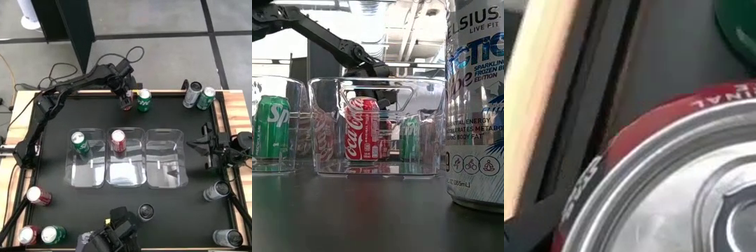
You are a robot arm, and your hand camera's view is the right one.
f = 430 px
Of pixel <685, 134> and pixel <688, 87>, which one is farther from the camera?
Pixel <688, 87> is farther.
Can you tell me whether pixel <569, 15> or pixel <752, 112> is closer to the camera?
Pixel <752, 112>.
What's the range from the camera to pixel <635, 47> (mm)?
177 millimeters from the camera.
